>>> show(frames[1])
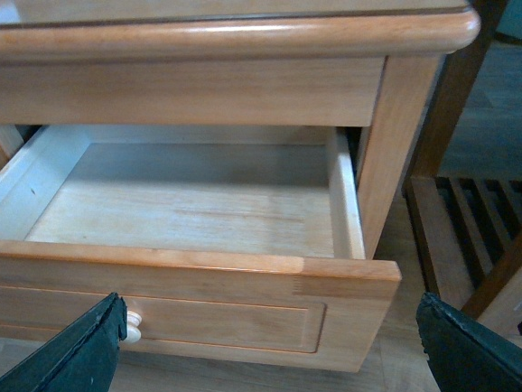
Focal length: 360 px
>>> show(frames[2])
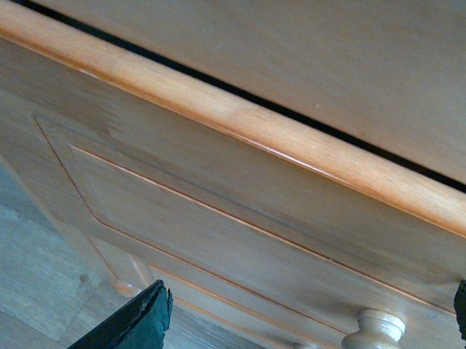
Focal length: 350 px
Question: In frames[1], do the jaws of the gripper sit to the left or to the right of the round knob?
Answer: Right

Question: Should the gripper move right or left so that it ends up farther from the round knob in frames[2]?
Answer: Left

